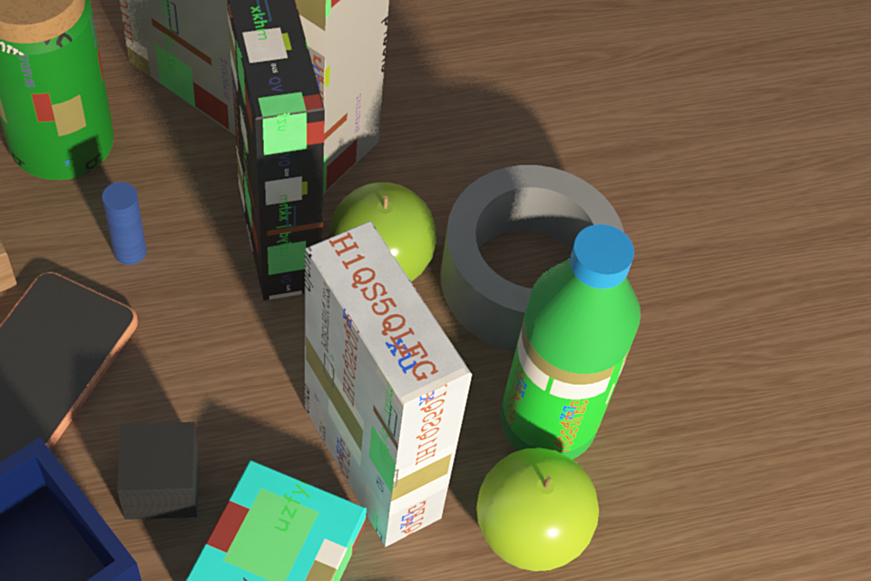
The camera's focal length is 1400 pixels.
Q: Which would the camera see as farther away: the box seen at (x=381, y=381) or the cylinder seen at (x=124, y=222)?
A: the cylinder
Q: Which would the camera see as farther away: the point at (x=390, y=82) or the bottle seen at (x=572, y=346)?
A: the point at (x=390, y=82)
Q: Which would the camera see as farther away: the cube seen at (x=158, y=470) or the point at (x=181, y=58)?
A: the point at (x=181, y=58)
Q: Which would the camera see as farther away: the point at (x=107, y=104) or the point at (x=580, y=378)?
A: the point at (x=107, y=104)
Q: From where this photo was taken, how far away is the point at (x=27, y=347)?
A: 84.2 centimetres
